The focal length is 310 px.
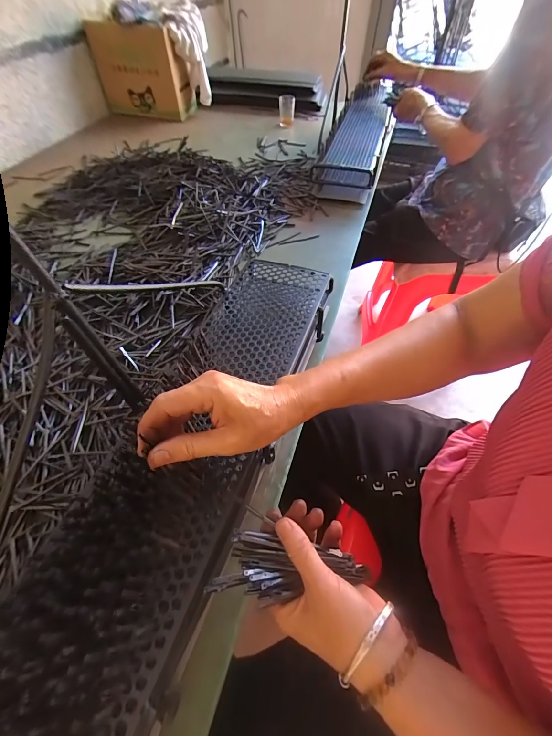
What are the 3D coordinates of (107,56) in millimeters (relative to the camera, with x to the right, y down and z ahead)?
(-604, -1115, 1101)

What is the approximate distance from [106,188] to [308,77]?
931mm

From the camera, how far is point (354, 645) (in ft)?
0.689

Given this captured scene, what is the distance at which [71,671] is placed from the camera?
0.201 metres

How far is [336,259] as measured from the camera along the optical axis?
656mm

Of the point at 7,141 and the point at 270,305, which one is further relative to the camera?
the point at 7,141

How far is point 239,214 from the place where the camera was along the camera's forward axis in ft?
2.286

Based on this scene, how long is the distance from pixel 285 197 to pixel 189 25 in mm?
821

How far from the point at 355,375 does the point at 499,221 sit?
763 millimetres

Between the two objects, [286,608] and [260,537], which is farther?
[260,537]

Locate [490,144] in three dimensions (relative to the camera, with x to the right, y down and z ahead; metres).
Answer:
(0.452, -0.471, 0.648)

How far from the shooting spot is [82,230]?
0.740 m

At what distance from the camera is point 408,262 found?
0.884 m

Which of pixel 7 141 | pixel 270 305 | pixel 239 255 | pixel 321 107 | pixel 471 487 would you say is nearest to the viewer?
pixel 471 487

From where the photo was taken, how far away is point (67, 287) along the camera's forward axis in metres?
0.235

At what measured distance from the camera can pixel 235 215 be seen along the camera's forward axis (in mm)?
684

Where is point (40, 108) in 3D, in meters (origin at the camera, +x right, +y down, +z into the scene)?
(-0.785, -0.867, 1.025)

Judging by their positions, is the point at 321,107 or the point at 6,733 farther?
the point at 321,107

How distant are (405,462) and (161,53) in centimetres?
148.1

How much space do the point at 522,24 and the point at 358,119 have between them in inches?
20.76

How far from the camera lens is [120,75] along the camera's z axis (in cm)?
114.5

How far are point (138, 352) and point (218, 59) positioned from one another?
2529mm

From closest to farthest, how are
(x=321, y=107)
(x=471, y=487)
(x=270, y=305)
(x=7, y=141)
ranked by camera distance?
(x=471, y=487)
(x=270, y=305)
(x=7, y=141)
(x=321, y=107)
